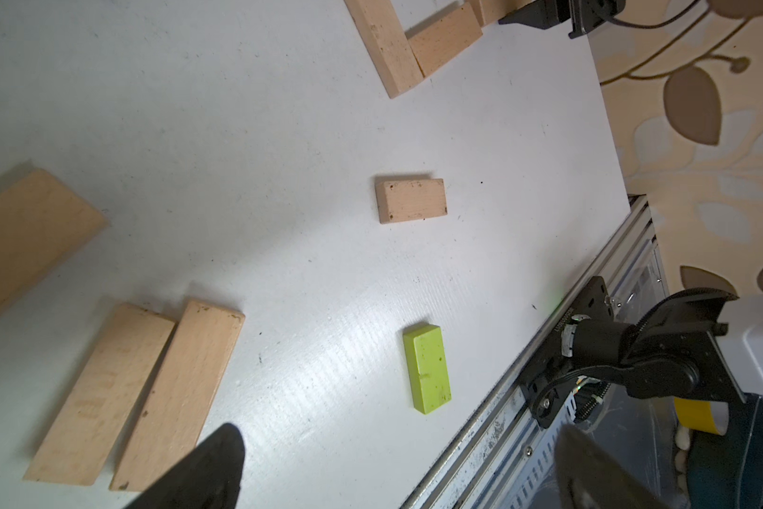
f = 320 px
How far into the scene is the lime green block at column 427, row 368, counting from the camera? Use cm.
24.9 cm.

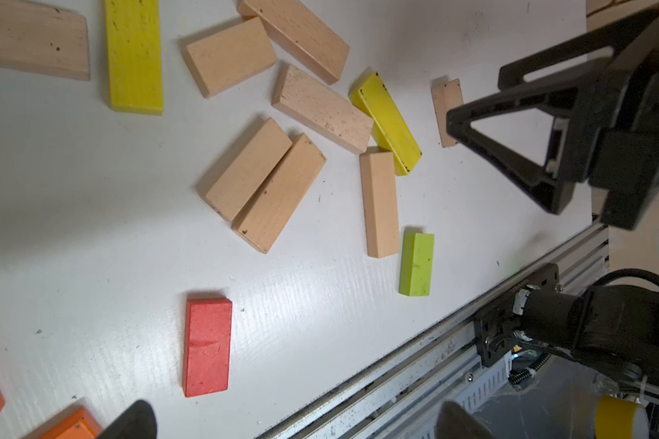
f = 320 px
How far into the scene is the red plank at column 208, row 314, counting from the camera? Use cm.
21.5 cm.

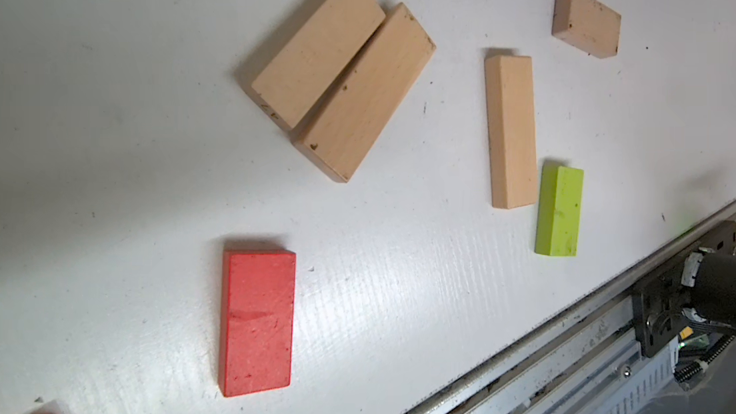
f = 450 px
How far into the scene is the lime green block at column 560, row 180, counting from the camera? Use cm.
30.9 cm.

